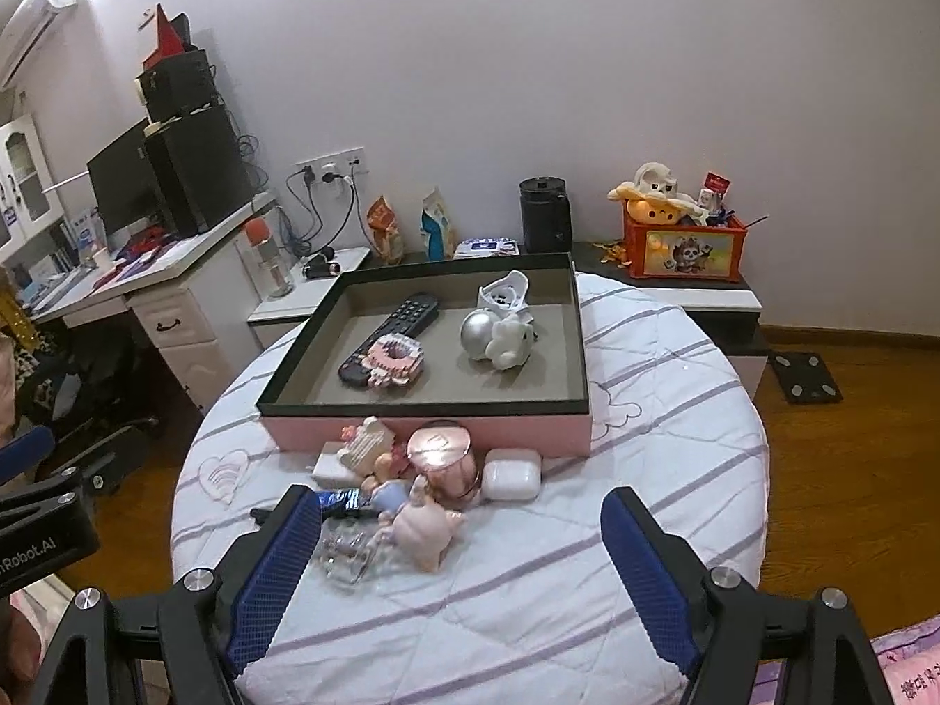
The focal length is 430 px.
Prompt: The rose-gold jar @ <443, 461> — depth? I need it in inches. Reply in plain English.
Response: Looking through the camera, the rose-gold jar @ <443, 461> is about 11.3 inches away.

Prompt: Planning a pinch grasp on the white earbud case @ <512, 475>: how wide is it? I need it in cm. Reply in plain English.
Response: A grasp on the white earbud case @ <512, 475> requires a jaw opening of about 4.3 centimetres.

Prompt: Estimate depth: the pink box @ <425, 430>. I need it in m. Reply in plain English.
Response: The pink box @ <425, 430> appears at a camera distance of 0.309 metres.

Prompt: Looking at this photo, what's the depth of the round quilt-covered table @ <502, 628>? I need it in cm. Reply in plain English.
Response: The camera is separated from the round quilt-covered table @ <502, 628> by 23.2 centimetres.

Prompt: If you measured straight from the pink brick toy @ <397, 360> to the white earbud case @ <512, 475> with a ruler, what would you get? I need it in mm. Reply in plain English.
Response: The distance from the pink brick toy @ <397, 360> to the white earbud case @ <512, 475> is 166 millimetres.

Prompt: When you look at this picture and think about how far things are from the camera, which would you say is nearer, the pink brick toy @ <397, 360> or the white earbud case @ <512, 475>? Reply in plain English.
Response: Comparing how far the pink brick toy @ <397, 360> and the white earbud case @ <512, 475> are from the camera, the nearer is the white earbud case.

